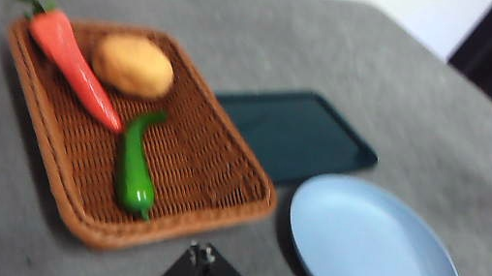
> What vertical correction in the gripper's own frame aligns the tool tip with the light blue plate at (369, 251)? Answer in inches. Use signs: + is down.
7.2
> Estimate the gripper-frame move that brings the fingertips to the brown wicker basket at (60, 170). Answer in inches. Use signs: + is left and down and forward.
(4.3, 1.9, 7.9)
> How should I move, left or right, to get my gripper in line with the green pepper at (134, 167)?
left
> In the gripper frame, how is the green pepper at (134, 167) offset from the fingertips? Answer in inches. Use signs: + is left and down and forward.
(2.4, 2.5, 10.1)
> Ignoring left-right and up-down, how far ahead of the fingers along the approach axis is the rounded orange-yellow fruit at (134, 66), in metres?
0.358
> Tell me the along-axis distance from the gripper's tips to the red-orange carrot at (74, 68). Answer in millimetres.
329
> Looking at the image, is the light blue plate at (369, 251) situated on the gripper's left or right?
right
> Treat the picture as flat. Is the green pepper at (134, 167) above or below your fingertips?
above
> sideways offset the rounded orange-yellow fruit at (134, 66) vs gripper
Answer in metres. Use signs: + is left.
0.072
